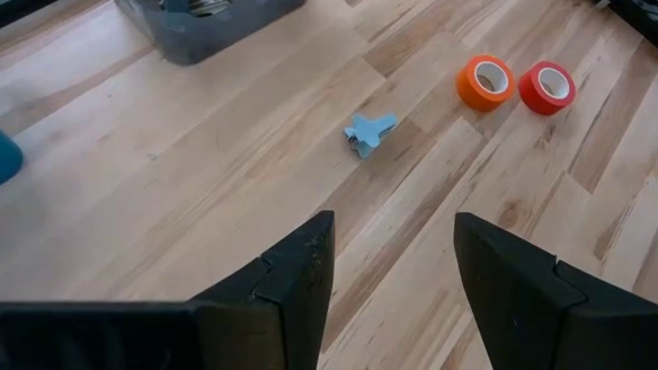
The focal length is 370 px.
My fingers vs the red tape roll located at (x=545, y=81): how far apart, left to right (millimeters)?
right 216 millimeters

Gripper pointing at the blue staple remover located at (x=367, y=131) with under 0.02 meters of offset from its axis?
nope

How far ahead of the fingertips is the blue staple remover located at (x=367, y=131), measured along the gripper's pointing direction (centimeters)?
25.1 centimeters

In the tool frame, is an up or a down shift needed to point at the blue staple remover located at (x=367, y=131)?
down

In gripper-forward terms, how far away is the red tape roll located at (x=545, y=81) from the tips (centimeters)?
36.4 centimeters

